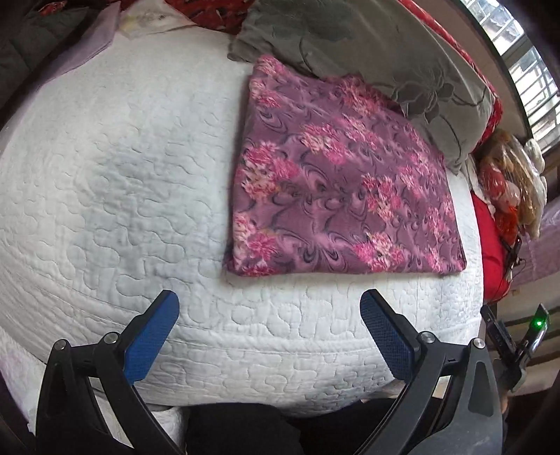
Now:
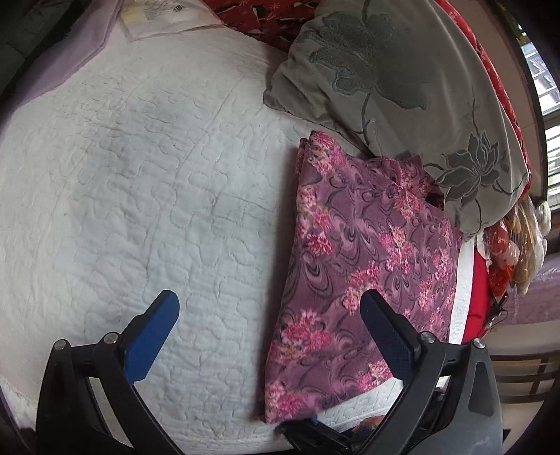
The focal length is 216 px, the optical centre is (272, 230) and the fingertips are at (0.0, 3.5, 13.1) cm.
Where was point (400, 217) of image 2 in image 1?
[354, 112]
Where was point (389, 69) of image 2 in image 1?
[313, 18]
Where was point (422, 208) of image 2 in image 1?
[377, 109]
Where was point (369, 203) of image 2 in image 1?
[317, 97]
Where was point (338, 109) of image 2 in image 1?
[281, 50]
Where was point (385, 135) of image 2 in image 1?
[326, 64]
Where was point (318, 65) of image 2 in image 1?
[260, 26]
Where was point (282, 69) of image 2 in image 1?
[238, 36]
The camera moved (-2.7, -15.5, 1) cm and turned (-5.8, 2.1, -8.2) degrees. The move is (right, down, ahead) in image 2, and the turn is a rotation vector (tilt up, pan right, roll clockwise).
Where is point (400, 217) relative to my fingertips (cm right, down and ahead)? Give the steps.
Same point in image 1: (354, 112)
Lens distortion: too large to triangulate
Estimated depth ≈ 22.6 cm
Right of the camera ≈ 15.3 cm
Down from the camera ≈ -1.5 cm
Offset = (right, down, depth) - fingertips = (15.3, -1.5, 22.6) - (0.0, 3.5, 13.1) = (15.3, -5.0, 9.5) cm
Would closing now pinch that exact spot? no
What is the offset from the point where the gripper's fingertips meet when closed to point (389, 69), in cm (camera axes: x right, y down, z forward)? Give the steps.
Same point in image 1: (313, 18)
Lens distortion: too large to triangulate
Estimated depth ≈ 16.2 cm
Right of the camera ≈ 13.0 cm
Down from the camera ≈ -17.9 cm
Offset = (right, down, depth) - fingertips = (13.0, -17.9, 16.2) - (0.0, 3.5, 13.1) = (13.0, -21.4, 3.1) cm
Would closing now pinch that exact spot? no
